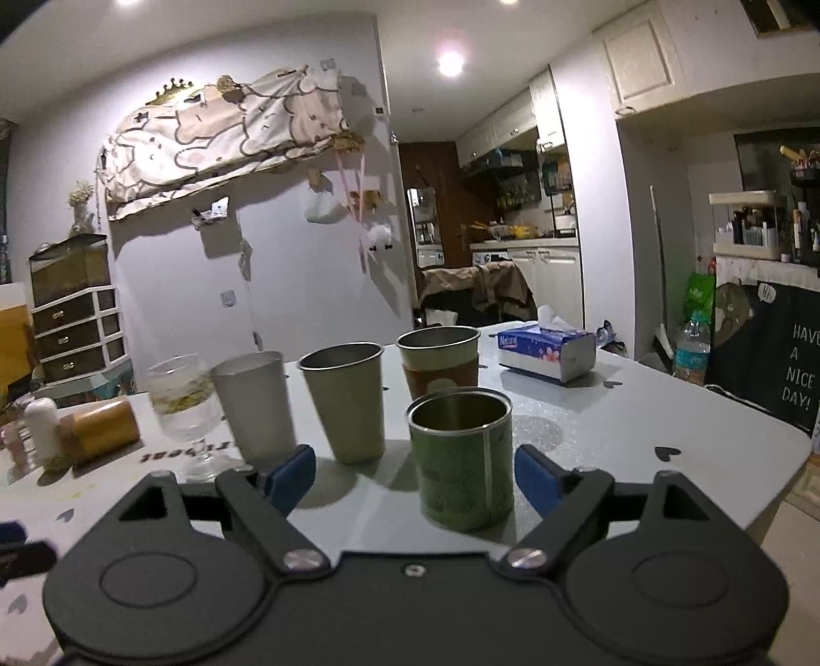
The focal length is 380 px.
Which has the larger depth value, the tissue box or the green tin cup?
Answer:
The tissue box is more distant.
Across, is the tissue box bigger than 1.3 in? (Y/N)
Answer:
Y
